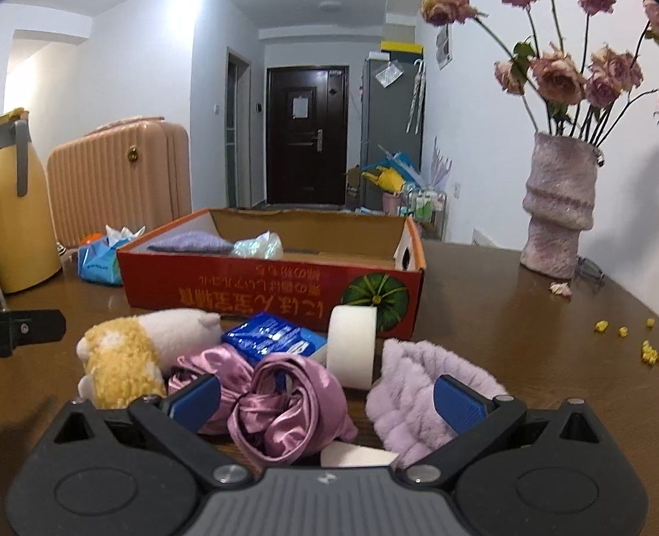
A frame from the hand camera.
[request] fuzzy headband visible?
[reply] Yes.
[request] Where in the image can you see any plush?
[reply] (124, 357)
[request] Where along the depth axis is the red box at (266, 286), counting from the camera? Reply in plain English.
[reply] Close to 11.5 inches.
